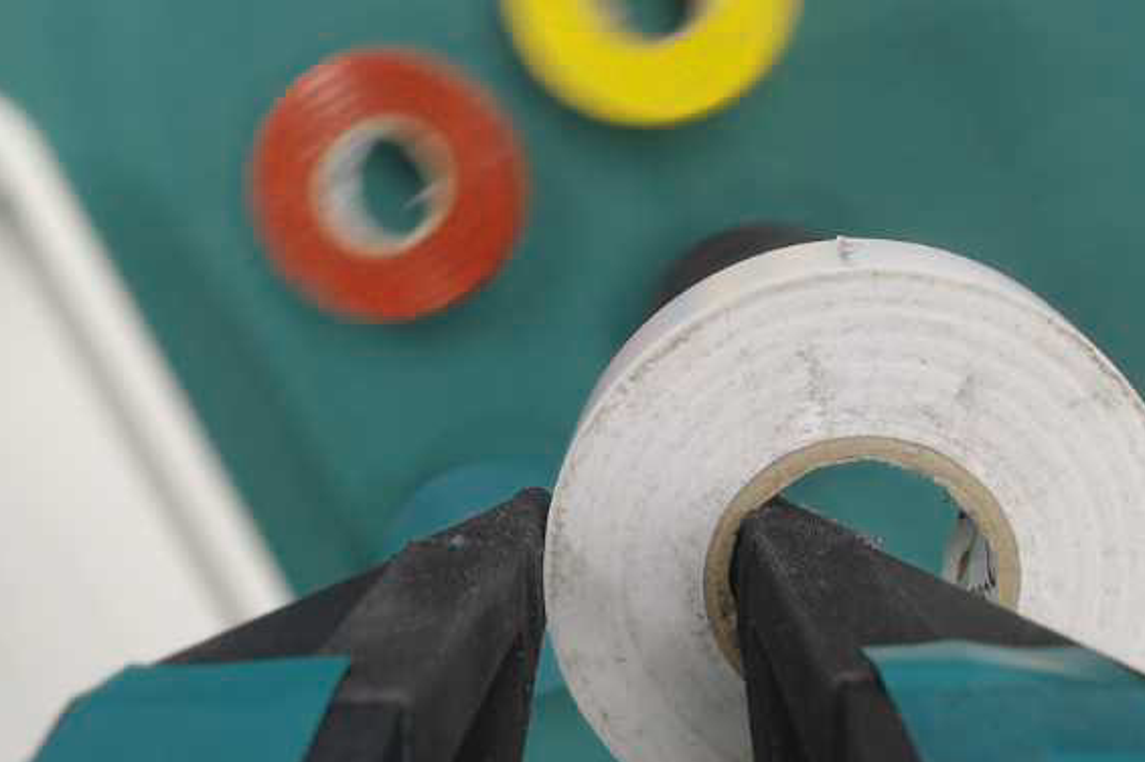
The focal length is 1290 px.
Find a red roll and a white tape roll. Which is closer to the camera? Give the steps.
Red roll: at (361, 100), depth ≈ 35.7 cm
White tape roll: at (811, 355), depth ≈ 13.3 cm
Depths: 13.3 < 35.7
Closer to the camera: white tape roll
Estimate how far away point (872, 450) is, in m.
0.14
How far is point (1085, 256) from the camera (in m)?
0.36
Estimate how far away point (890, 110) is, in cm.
35.8
